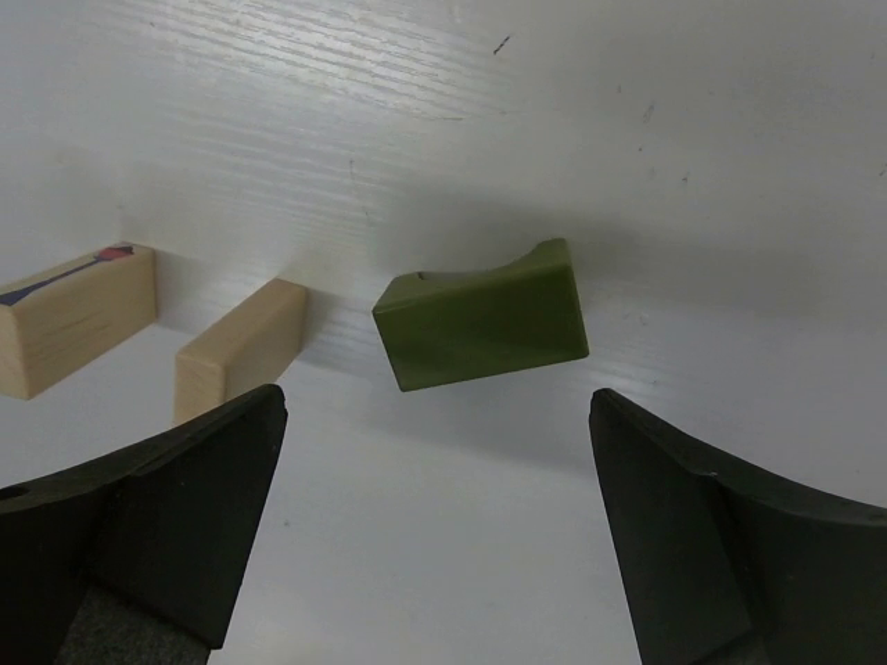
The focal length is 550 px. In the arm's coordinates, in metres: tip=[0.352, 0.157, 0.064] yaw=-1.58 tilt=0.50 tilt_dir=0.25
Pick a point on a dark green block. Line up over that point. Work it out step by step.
Dark green block: at (451, 329)
Going straight down, the gripper lands at: (445, 368)
Error right in the picture ≈ 0.002 m
Error up in the picture ≈ 0.013 m
Picture right, in the arm's axes = (cos(yaw), sin(yaw)) = (cos(-1.58), sin(-1.58)) = (-0.009, -1.000)
Picture up, in the arm's axes = (-sin(yaw), cos(yaw)) = (1.000, -0.009)
Move = error right * picture right + error up * picture up = 0.002 * (-0.009, -1.000) + 0.013 * (1.000, -0.009) = (0.013, -0.002) m
Target = tip + move = (0.352, 0.157) + (0.013, -0.002) = (0.365, 0.155) m
Length of the move = sqrt(0.013^2 + (-0.002)^2) = 0.013 m
Lined up to begin with (within 0.02 m)? 0.013 < 0.02, so yes
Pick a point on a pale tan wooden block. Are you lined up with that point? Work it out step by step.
Pale tan wooden block: at (244, 352)
Going straight down, the gripper lands at: (445, 368)
Error right in the picture ≈ -0.054 m
Error up in the picture ≈ 0.010 m
Picture right, in the arm's axes = (cos(yaw), sin(yaw)) = (cos(-1.58), sin(-1.58)) = (-0.009, -1.000)
Picture up, in the arm's axes = (-sin(yaw), cos(yaw)) = (1.000, -0.009)
Move = error right * picture right + error up * picture up = -0.054 * (-0.009, -1.000) + 0.010 * (1.000, -0.009) = (0.010, 0.054) m
Target = tip + move = (0.352, 0.157) + (0.010, 0.054) = (0.362, 0.211) m
Length of the move = sqrt(0.010^2 + 0.054^2) = 0.055 m
Lined up (within 0.02 m)? 0.055 >= 0.02, so no
